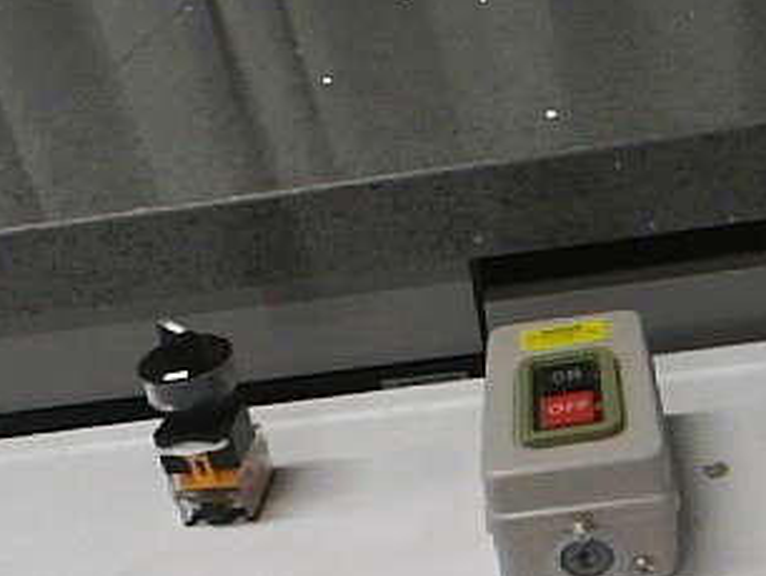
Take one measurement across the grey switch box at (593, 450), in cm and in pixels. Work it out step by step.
True size ≈ 5.6 cm
Endpoints: (483, 466), (667, 441)
Size in the image = √((667 − 483)² + (466 − 441)²) = 186 px
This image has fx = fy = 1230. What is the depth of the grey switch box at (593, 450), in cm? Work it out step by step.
Distance from the camera = focal length × true size / size in the image = 1230 × 5.6 / 186 = 37.0 cm
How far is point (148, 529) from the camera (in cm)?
47.0
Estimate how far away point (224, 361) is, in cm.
43.9
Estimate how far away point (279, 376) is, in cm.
54.2
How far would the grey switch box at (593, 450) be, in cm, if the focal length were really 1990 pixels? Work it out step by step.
Distance from the camera = focal length × true size / size in the image = 1990 × 5.6 / 186 = 59.9 cm
